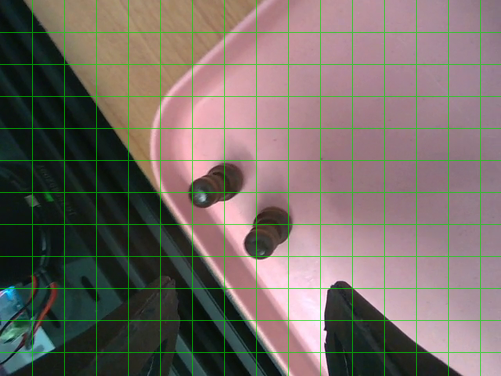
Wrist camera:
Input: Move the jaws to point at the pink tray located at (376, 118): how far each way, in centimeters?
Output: Getting the TCP in line with the pink tray located at (376, 118) takes 4.4 centimeters to the right and 4.7 centimeters up.
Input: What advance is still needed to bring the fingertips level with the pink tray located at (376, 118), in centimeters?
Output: The forward distance from the fingertips along the approach axis to the pink tray located at (376, 118) is 4.0 centimeters.
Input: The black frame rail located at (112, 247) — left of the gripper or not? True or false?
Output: True
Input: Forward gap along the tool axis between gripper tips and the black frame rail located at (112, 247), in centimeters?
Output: Projected onto the approach axis, the distance from the fingertips to the black frame rail located at (112, 247) comes to 6.2 centimeters.
